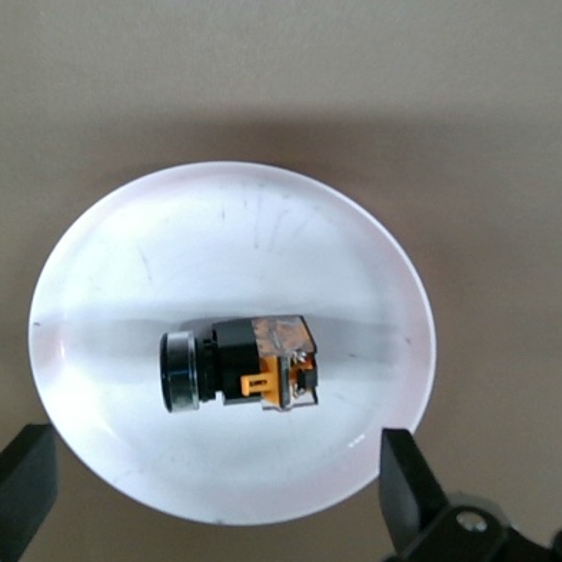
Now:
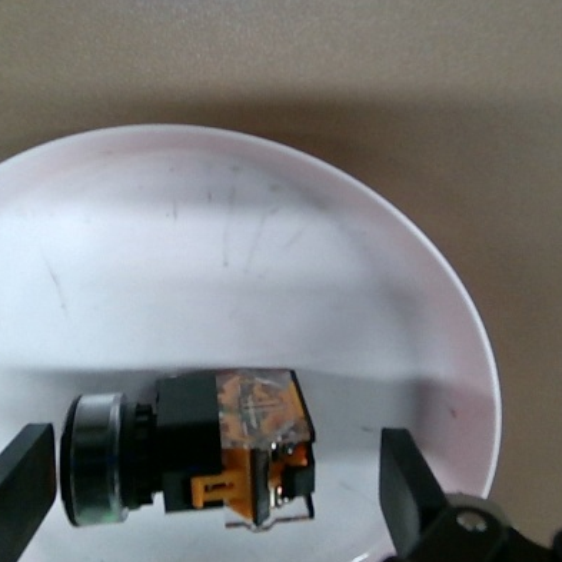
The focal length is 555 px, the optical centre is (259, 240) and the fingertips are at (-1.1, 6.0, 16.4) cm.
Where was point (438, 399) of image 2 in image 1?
[396, 332]
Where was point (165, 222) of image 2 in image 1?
[216, 220]
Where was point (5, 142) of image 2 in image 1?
[111, 172]
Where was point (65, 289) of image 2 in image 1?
[151, 266]
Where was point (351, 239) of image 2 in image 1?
[336, 228]
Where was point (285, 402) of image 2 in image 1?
[297, 333]
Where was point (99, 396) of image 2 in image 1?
[179, 333]
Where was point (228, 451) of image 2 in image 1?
[263, 360]
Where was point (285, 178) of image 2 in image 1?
[293, 190]
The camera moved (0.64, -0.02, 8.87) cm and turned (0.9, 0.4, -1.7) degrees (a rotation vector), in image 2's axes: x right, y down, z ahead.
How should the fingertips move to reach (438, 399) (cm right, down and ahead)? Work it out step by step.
Same point in image 1: (396, 332)
Lens distortion: small
Corrected for the turn = (396, 332) rotated by (-0.9, -0.4, 1.7) degrees = (389, 345)
Shift in y = 345 − 399 = -54 px
Pixels from centre = 345 − 240 = 105 px
Depth = (focal length × move down − pixels from centre × move ahead) ÷ shift = (555 × (-0.02) − 105 × 8.87) ÷ (-54) = (-11.1 − 931.35) ÷ (-54) = -942.45 ÷ (-54) = 17.5 cm
Right of the camera = (x − centre x) × depth ÷ focal length = (438 − 259) × 17.5 ÷ 555 = 5.6 cm
Down from the camera = (y − centre y) × depth ÷ focal length = (399 − 240) × 17.5 ÷ 555 = 5.0 cm
Offset = (right, down, depth) − fingertips = (5.6, 5.0, 17.5) − (-1.1, 6.0, 16.4) = (6.7, -1.0, 1.1) cm
Is that point where the fingertips would close? no
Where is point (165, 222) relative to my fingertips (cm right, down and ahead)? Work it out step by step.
Same point in image 1: (216, 220)
Lens distortion: small
Corrected for the turn = (216, 220) rotated by (-0.9, -0.4, 1.7) degrees = (213, 227)
Shift in x = 213 − 165 = 48 px
Pixels from centre = 213 − 259 = -46 px
Depth = (focal length × move right − pixels from centre × move ahead) ÷ shift = (555 × 0.64 − (-46) × 8.87) ÷ 48 = (355.2 − (-408.02)) ÷ 48 = 763.22 ÷ 48 = 15.9 cm
Right of the camera = (x − centre x) × depth ÷ focal length = (165 − 259) × 15.9 ÷ 555 = -2.7 cm
Down from the camera = (y − centre y) × depth ÷ focal length = (222 − 240) × 15.9 ÷ 555 = -0.5 cm
Offset = (right, down, depth) − fingertips = (-2.7, -0.5, 15.9) − (-1.1, 6.0, 16.4) = (-1.6, -6.5, -0.5) cm
Is that point where the fingertips would close? no
